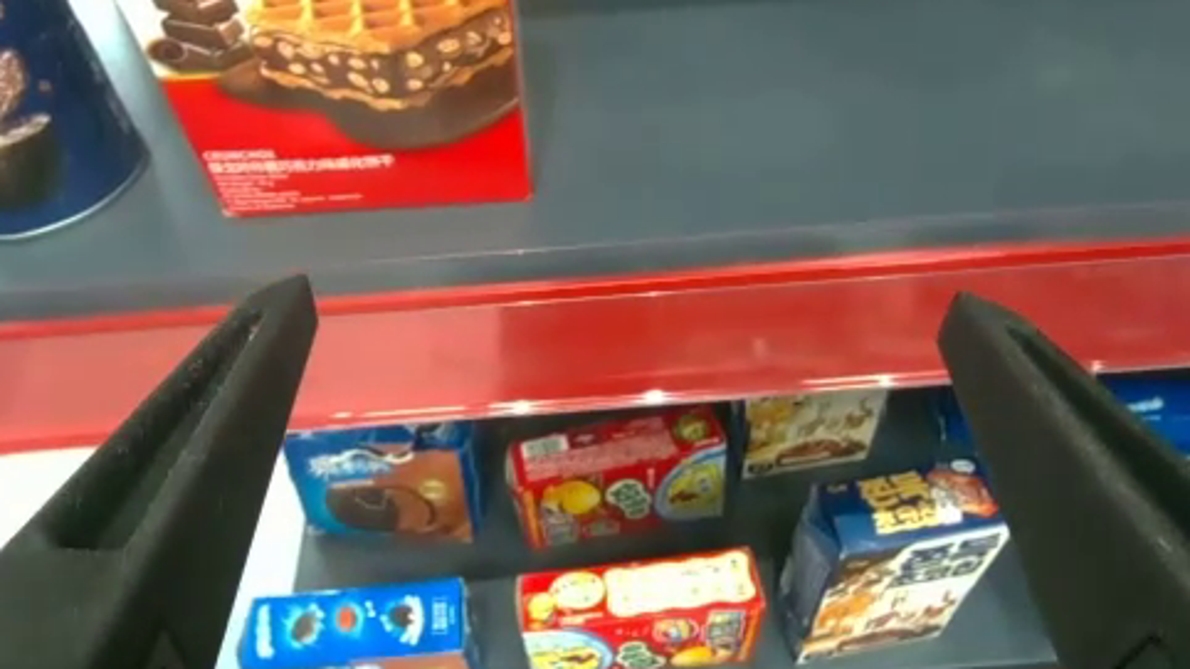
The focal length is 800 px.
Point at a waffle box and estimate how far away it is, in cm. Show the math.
Location: (319, 16)
Edges: (148, 63), (513, 43)
Apparent span = √((513 − 148)² + (63 − 43)²) = 366 px
Real span ≈ 9.3 cm
Depth = focal length × real span / apparent span = 800 × 9.3 / 366 = 20.3 cm
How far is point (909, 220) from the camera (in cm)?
22.6
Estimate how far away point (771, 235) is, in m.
0.226
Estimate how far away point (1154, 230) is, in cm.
22.6
